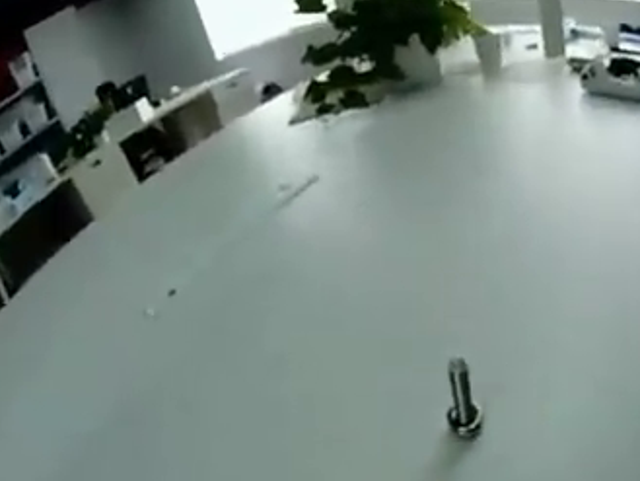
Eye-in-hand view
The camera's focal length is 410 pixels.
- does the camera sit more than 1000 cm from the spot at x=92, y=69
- No
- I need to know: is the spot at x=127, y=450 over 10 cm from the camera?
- Yes
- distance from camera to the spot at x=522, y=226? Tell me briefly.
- It's about 34.5 cm away.
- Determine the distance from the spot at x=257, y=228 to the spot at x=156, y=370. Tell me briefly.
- My estimate is 22.3 cm.
